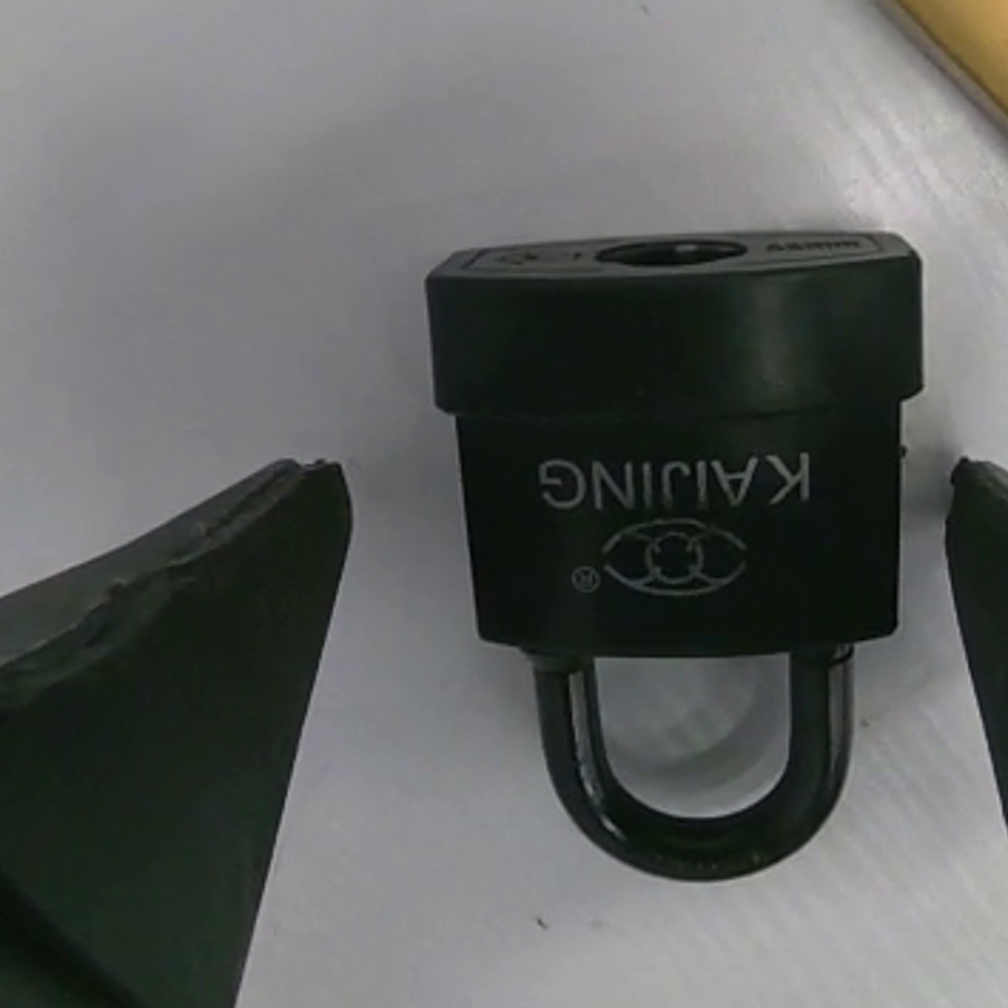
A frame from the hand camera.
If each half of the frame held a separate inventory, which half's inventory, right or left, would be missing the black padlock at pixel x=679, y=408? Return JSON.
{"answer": "left"}
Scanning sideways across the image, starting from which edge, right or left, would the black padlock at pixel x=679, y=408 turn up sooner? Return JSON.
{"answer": "right"}
